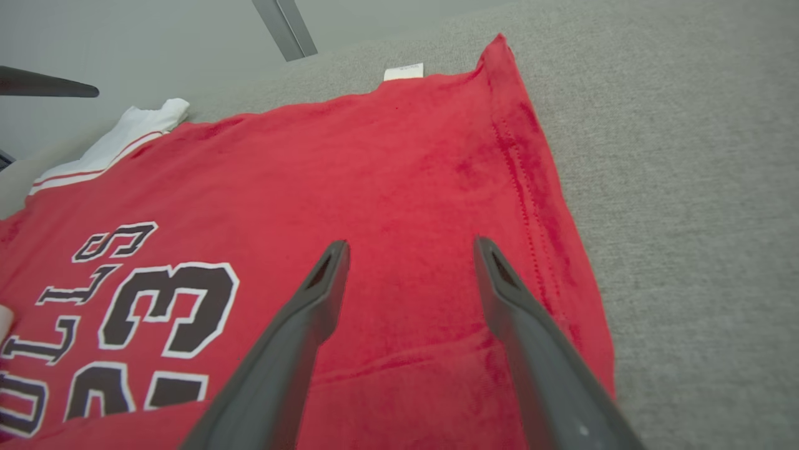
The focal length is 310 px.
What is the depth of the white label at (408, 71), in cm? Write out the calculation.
Physical span ≈ 2.7 cm
Edge pixels: (384, 73), (422, 70)
Apparent span = √((422 - 384)² + (73 - 70)²) = 38 px
Depth = focal length · physical span / apparent span = 310 · 2.7 / 38 = 22.0 cm
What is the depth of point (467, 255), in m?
0.122
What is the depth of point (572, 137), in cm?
14.7
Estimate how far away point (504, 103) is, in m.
0.156
